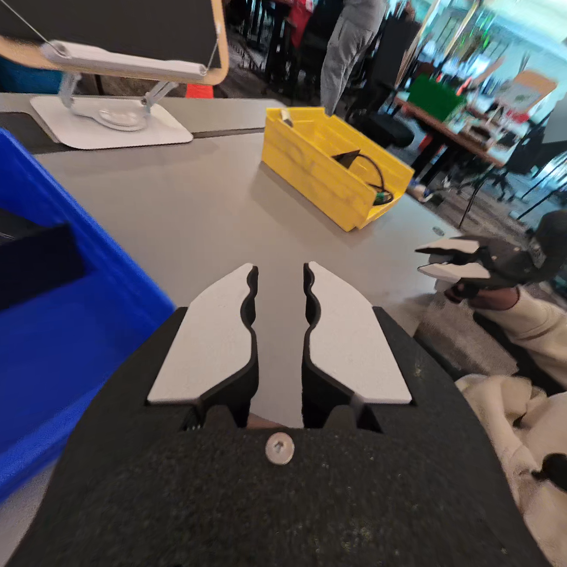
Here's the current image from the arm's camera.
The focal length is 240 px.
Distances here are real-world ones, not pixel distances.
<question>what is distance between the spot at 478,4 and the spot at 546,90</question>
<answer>It comes to 4.50 metres.</answer>
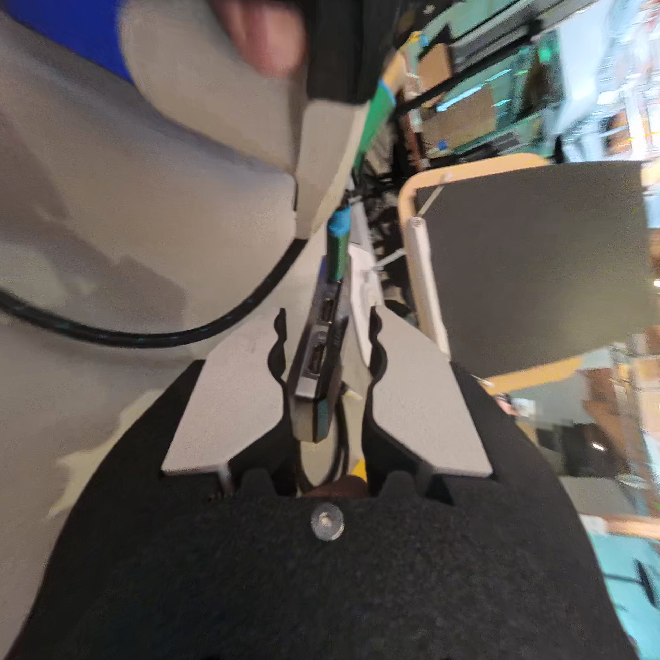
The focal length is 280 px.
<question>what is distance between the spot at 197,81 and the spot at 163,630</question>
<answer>It comes to 0.11 metres.</answer>
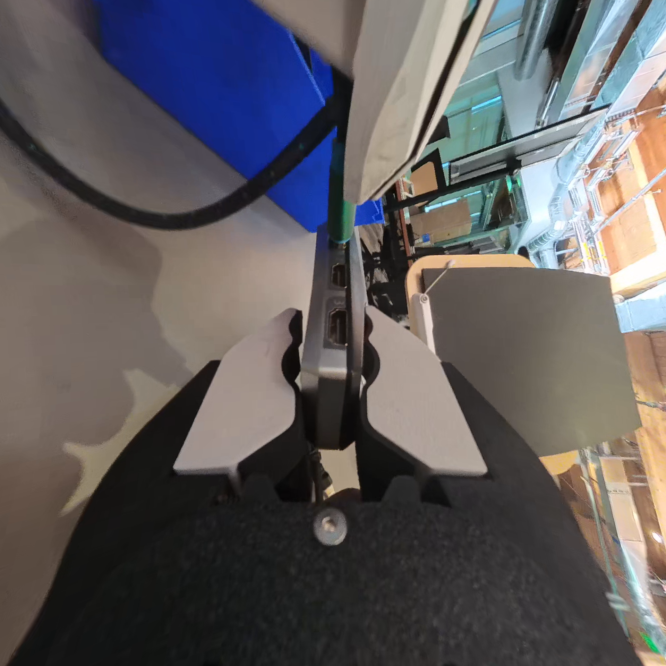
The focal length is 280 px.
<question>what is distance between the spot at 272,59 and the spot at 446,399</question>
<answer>It comes to 0.20 metres.</answer>
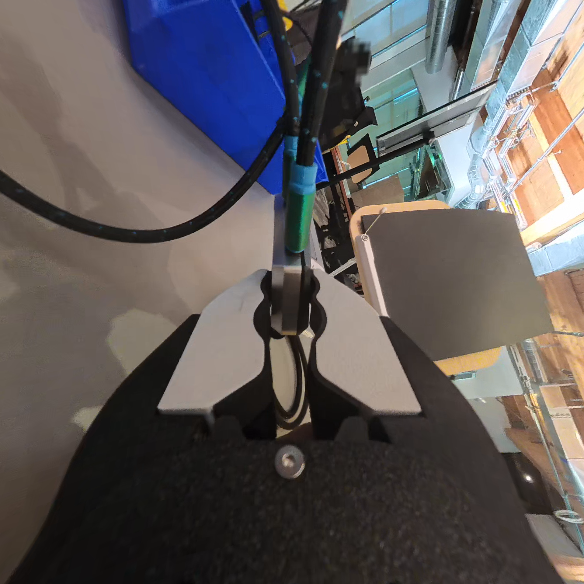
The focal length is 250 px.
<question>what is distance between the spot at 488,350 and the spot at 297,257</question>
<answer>It comes to 0.51 metres.</answer>
